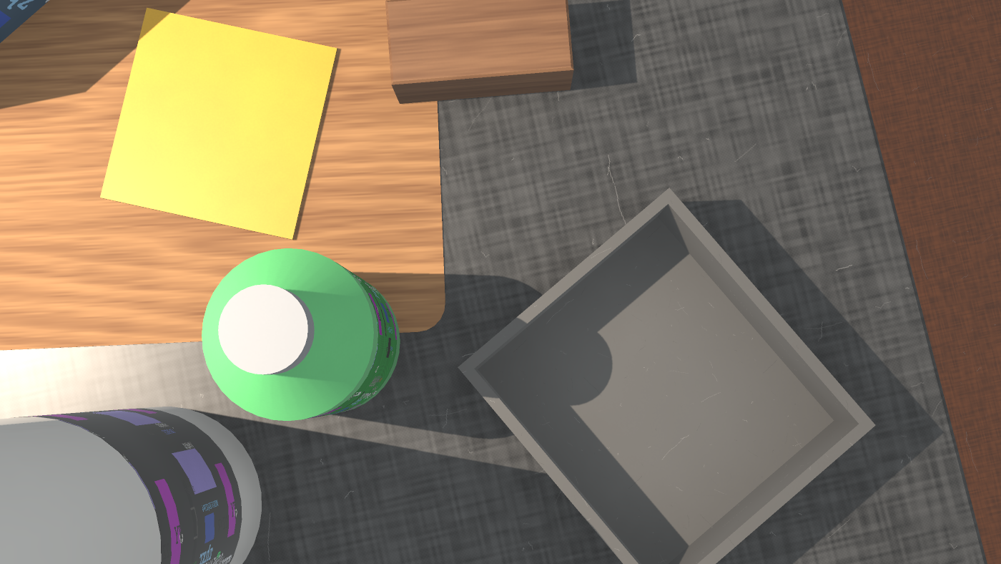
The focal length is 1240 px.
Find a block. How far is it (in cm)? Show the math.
Location: (477, 48)
Edge pixels: (389, 52), (570, 39)
Size in pixels = √((570 − 389)² + (52 − 39)²) = 181 px
Real size ≈ 7.8 cm
Depth = focal length × real size / size in pixels = 1240 × 7.8 / 181 = 53.4 cm
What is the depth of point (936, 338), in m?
1.320
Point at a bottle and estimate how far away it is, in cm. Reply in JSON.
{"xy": [298, 336], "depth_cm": 41.1}
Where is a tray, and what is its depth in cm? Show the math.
Location: (666, 393)
Edge pixels: (565, 277), (768, 517)
Size in pixels = √((768 − 565)² + (517 − 277)²) = 314 px
Real size ≈ 12.8 cm
Depth = focal length × real size / size in pixels = 1240 × 12.8 / 314 = 50.5 cm
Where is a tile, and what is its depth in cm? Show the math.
Location: (219, 123)
Edge pixels: (123, 102), (315, 144)
Size in pixels = √((315 − 123)² + (144 − 102)²) = 197 px
Real size ≈ 9.0 cm
Depth = focal length × real size / size in pixels = 1240 × 9.0 / 197 = 56.6 cm
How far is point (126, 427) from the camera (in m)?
0.436
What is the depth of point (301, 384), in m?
0.437
